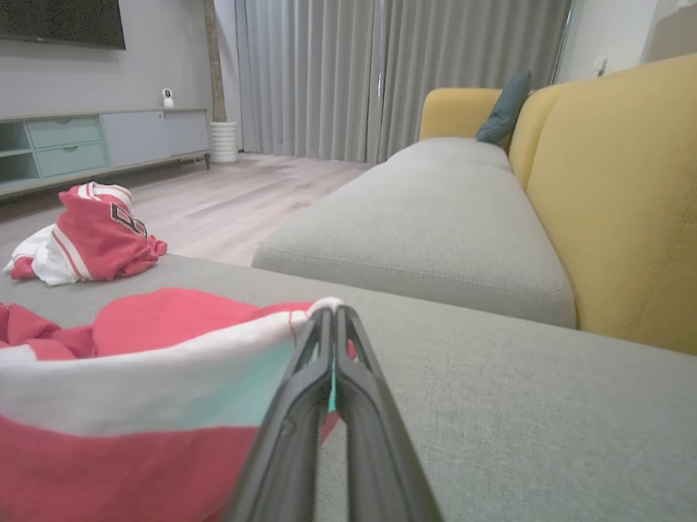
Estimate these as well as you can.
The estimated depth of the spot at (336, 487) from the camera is 7.3 inches.
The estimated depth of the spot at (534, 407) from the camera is 9.9 inches.
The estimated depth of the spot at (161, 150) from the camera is 103.4 inches.
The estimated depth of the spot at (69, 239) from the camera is 15.9 inches.
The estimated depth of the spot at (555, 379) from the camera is 11.2 inches.
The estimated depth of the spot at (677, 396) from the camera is 10.9 inches.
